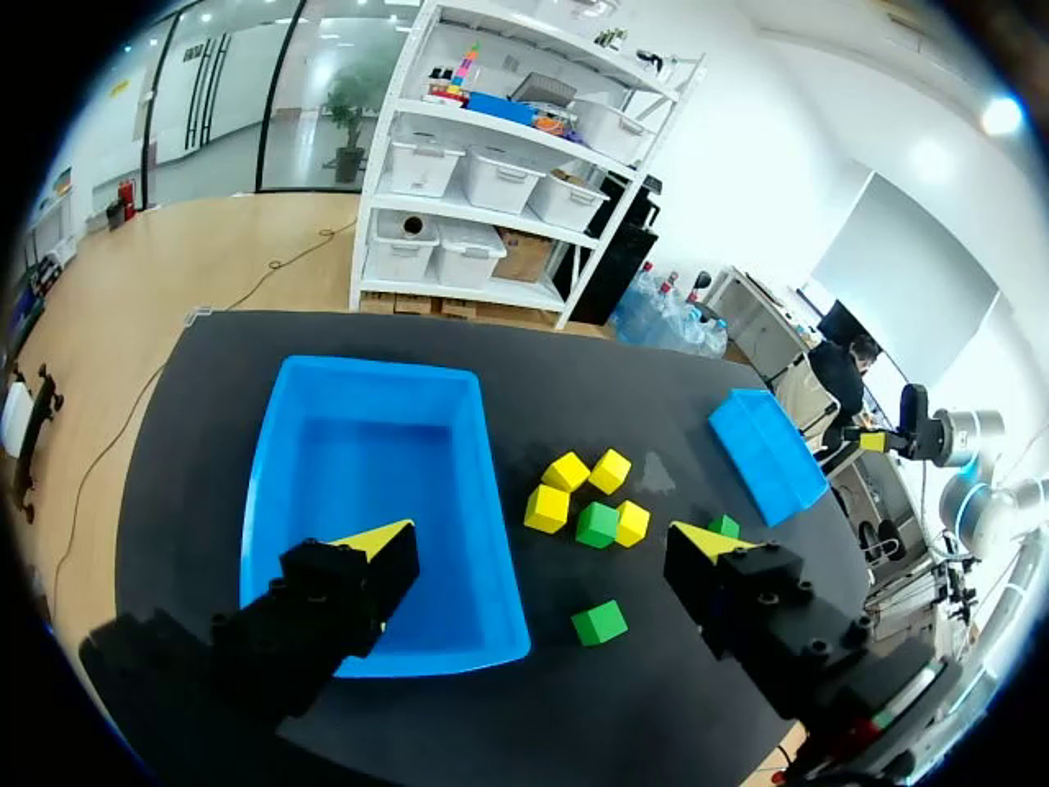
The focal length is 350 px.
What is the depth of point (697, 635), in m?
0.27
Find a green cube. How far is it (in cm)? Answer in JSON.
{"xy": [599, 623], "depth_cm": 22.7}
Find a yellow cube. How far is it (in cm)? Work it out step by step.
Pixel: (548, 504)
Opposite edges: (528, 503), (567, 516)
Apparent span = sqrt((567 - 528)**2 + (516 - 503)**2) = 41 px
True span ~ 3.6 cm
Distance from the camera = focal length * true span / apparent span = 350 * 3.6 / 41 = 30.7 cm
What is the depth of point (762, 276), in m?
2.50
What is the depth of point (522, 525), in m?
0.30
